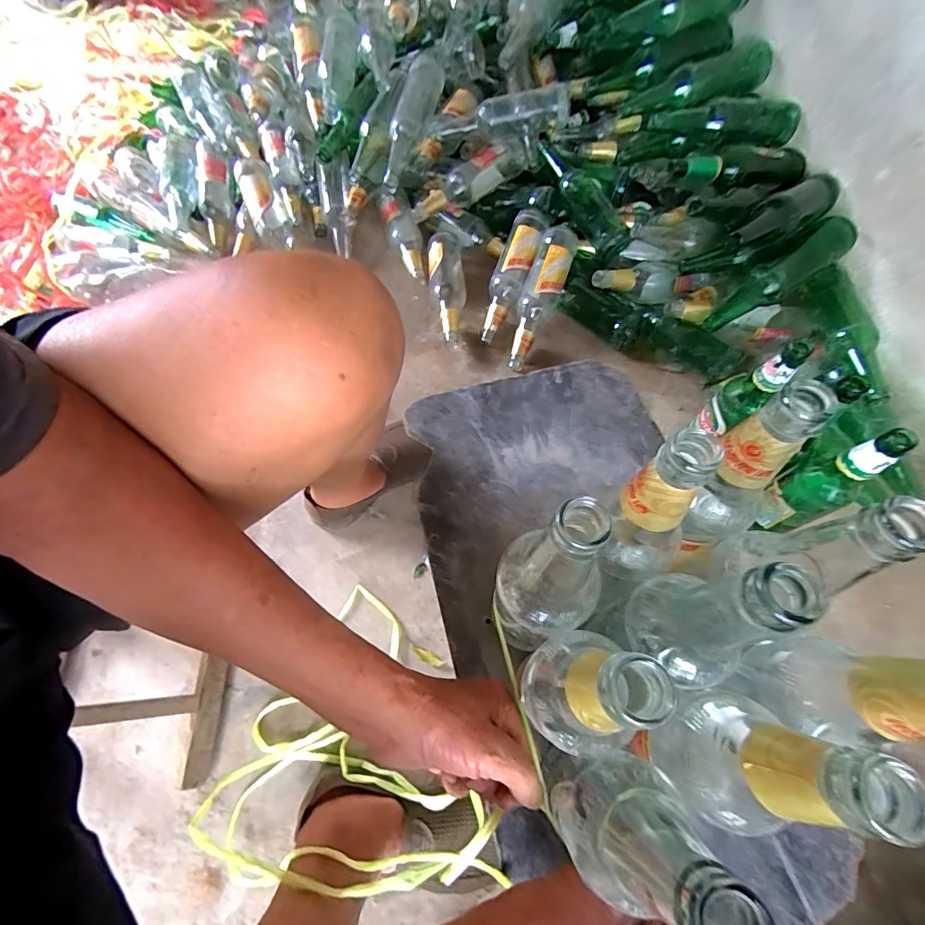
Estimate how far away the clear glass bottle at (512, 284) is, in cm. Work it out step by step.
Edges: (538, 210), (482, 342)
Physical span ≈ 27.6 cm
Apparent span = √((538 − 482)² + (342 − 210)²) = 143 px
Focal length ≈ 450 px
Distance = focal length × physical span / apparent span = 450 × 27.6 / 143 = 86.9 cm
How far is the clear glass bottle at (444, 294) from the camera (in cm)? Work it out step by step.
Edges: (441, 231), (452, 343)
Physical span ≈ 22.2 cm
Apparent span = √((452 − 441)² + (343 − 231)²) = 113 px
Distance = focal length × physical span / apparent span = 450 × 22.2 / 113 = 88.4 cm
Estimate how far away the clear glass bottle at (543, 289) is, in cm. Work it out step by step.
Edges: (569, 229), (508, 366)
Physical span ≈ 27.7 cm
Apparent span = √((569 − 508)² + (366 − 229)²) = 150 px
Distance = focal length × physical span / apparent span = 450 × 27.7 / 150 = 83.1 cm
